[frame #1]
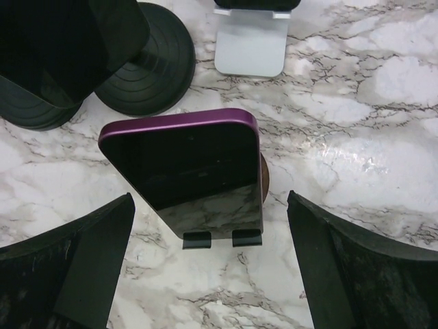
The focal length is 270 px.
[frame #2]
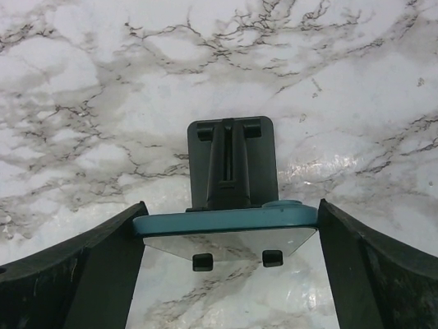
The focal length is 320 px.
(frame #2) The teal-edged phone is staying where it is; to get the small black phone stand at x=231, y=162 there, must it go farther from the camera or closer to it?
closer
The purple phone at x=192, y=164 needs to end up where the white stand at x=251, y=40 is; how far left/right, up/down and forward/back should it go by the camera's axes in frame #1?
1.7 in to the right, 4.7 in up and 4.9 in forward
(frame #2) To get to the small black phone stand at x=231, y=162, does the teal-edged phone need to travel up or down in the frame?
up
